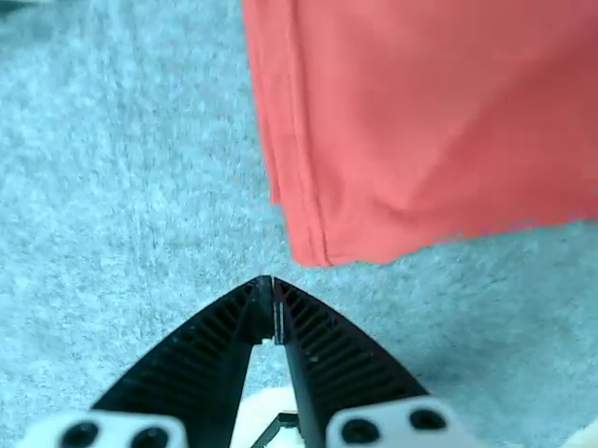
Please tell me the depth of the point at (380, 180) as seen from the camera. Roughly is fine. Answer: around 197 millimetres
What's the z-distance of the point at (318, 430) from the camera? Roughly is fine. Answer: around 79 millimetres
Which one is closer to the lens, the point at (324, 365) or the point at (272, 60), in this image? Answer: the point at (324, 365)
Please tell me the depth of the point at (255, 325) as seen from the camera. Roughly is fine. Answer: around 121 millimetres
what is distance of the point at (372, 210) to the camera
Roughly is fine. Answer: around 200 millimetres
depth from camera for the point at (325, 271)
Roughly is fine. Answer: around 230 millimetres
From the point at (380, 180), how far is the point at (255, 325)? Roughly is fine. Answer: around 104 millimetres
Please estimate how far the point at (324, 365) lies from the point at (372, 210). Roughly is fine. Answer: around 117 millimetres
